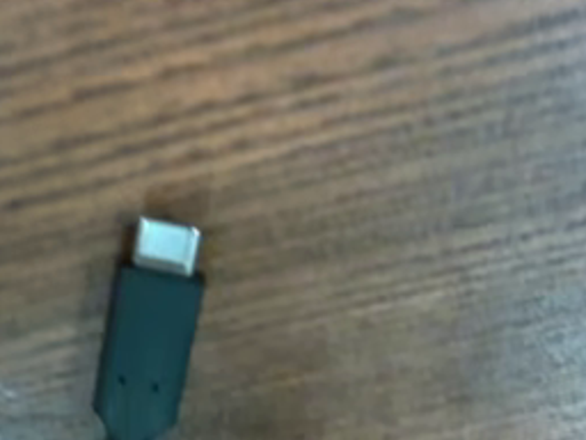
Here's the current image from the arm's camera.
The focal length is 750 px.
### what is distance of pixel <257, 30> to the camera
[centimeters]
9.8

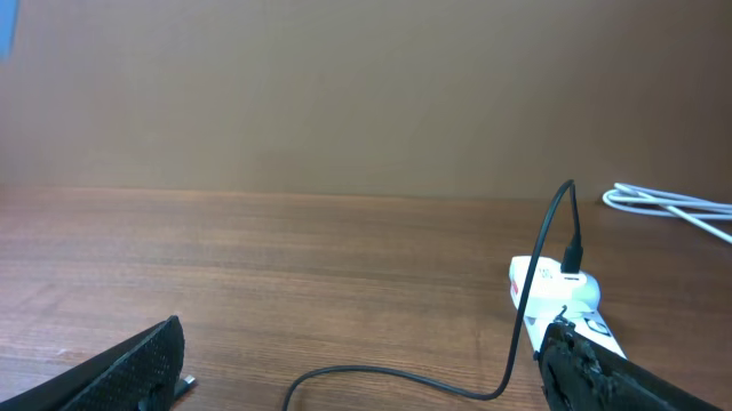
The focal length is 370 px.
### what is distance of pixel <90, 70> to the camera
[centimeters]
61.7

